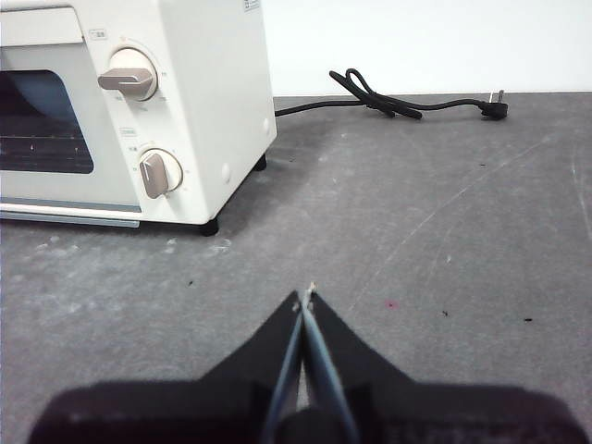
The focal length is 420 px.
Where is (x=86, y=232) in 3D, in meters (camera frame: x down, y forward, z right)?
(0.012, 0.409, -0.212)

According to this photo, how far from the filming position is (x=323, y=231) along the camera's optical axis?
382mm

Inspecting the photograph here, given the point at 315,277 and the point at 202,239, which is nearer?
the point at 315,277

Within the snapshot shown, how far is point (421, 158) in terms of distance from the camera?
501 mm

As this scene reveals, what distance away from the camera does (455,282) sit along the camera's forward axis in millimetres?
312

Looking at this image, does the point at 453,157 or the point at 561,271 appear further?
the point at 453,157

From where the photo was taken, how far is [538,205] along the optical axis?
392 mm

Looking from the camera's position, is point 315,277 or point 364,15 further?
point 364,15

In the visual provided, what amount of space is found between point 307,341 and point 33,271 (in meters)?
0.344

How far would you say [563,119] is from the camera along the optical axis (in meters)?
0.571

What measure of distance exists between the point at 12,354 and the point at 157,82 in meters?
0.210

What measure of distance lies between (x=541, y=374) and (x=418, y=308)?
8.1 cm

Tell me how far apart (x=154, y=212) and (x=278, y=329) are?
288 millimetres

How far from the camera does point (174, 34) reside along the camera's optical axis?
0.932 ft

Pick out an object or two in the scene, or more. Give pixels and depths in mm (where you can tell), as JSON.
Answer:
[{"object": "cord", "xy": [408, 106]}, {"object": "oven", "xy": [130, 111], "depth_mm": 309}]

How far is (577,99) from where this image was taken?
25.09 inches

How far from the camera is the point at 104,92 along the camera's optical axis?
305 millimetres

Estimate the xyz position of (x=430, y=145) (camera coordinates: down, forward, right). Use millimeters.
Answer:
(-95, 531, 161)
